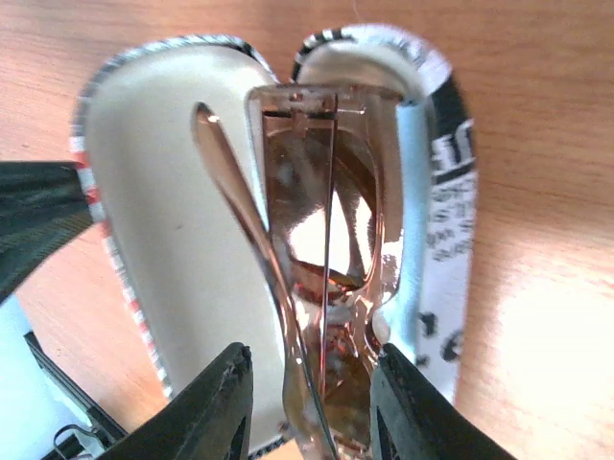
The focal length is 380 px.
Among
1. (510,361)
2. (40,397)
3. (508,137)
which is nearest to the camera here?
(508,137)

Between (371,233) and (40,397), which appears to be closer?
(371,233)

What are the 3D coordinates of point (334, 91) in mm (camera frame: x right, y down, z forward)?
(6, -31, 86)

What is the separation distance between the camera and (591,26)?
2.80 inches

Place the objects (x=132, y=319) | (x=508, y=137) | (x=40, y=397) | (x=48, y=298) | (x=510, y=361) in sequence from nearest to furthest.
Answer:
1. (x=508, y=137)
2. (x=510, y=361)
3. (x=132, y=319)
4. (x=48, y=298)
5. (x=40, y=397)

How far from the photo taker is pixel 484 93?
0.09 meters

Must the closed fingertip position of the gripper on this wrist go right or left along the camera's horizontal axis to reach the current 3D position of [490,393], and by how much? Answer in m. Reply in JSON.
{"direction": "right", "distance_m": 0.059}

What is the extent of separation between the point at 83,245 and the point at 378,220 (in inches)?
10.52

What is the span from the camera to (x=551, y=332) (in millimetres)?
101

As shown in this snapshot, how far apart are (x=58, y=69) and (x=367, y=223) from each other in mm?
194

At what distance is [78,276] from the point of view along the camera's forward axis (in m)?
0.32

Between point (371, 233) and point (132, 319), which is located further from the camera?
point (132, 319)

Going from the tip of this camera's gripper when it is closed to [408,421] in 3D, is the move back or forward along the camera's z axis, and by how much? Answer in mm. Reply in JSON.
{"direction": "back", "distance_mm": 33}

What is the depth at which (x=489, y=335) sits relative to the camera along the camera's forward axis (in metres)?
0.11

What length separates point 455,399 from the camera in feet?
0.43

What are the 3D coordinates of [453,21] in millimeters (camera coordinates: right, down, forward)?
(33, -47, 84)

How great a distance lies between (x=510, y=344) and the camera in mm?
110

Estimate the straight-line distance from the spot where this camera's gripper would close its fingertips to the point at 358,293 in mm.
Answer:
21

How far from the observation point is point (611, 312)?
90 mm

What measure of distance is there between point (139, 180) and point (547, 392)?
0.13 m

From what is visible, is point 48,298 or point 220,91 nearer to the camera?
point 220,91

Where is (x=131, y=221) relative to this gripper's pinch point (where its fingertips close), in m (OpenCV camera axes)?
(-0.049, -0.034, 0.006)

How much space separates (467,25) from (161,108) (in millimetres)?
76

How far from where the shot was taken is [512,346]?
0.360ft

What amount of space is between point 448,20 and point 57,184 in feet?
0.42

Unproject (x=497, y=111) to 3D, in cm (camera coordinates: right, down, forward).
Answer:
(4.4, -2.7, 8.6)
